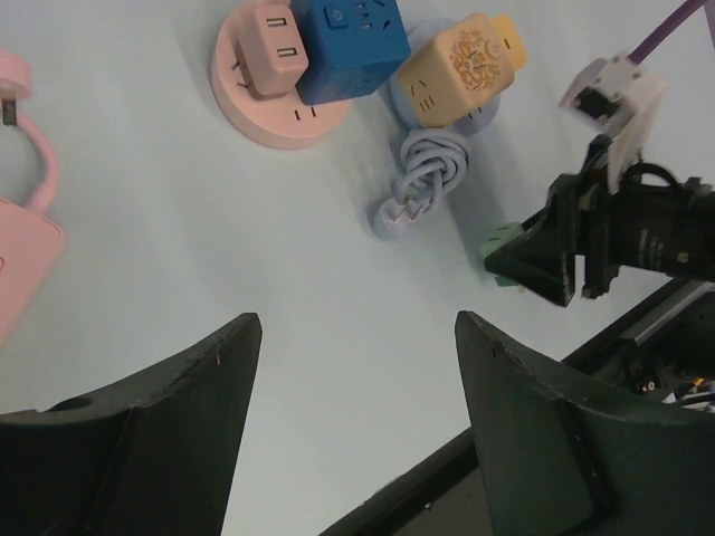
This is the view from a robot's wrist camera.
Which one, the plug near column 353, row 38 or the pink power strip near column 30, row 240, is not the rightmost of the two?

the pink power strip

Dragging the mouse pointer from the pink power strip near column 30, row 240 to the plug near column 353, row 38 in this image, which way would it move, left or right?

right

